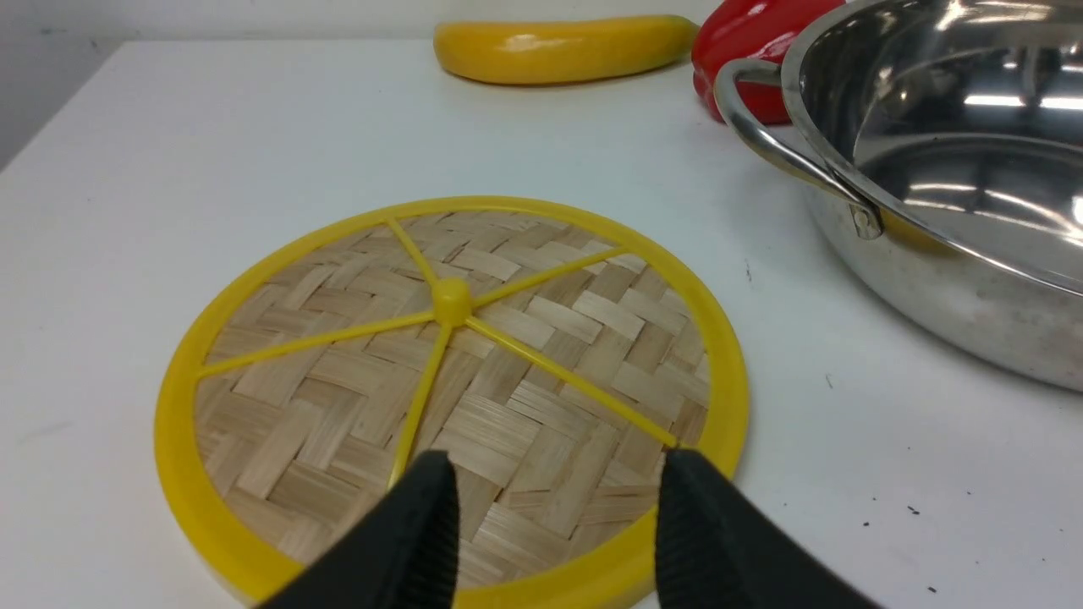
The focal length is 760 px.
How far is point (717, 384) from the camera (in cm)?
28.5
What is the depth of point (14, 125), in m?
0.584
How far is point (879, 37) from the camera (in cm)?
39.1
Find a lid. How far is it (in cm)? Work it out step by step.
Location: (508, 364)
Endpoints: (161, 389), (750, 414)
Size in pixels = sqrt((750 - 161)^2 + (414 - 389)^2) = 590 px
Actual size ≈ 21.6 cm
Depth = focal length * actual size / size in pixels = 760 * 21.6 / 590 = 27.8 cm
